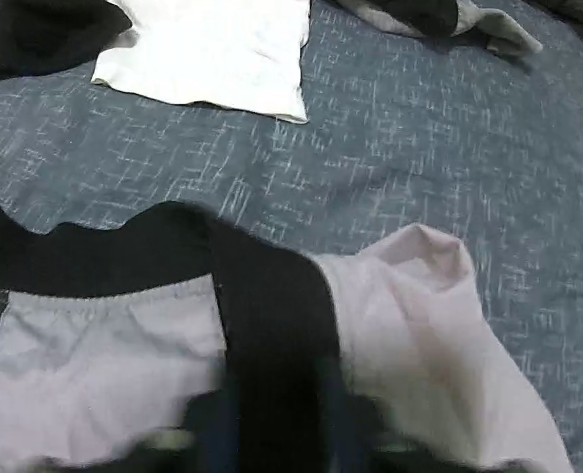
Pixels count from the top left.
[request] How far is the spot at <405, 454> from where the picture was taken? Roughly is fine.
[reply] Around 7 cm.
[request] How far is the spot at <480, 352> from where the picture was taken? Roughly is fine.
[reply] Around 15 cm.
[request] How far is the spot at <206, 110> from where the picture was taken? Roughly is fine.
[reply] Around 21 cm.
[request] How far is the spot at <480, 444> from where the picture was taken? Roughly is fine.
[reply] Around 13 cm.
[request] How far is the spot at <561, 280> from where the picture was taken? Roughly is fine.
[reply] Around 20 cm.
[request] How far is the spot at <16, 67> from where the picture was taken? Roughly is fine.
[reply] Around 20 cm.
